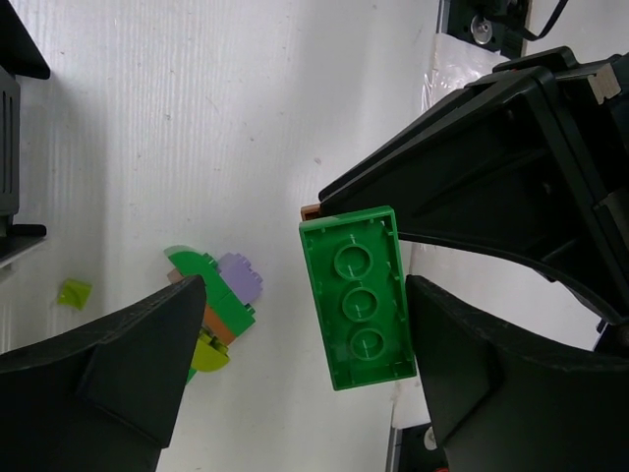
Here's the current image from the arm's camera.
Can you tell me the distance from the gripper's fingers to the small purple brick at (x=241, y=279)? 6 inches
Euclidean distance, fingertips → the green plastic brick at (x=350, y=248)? 1 inch
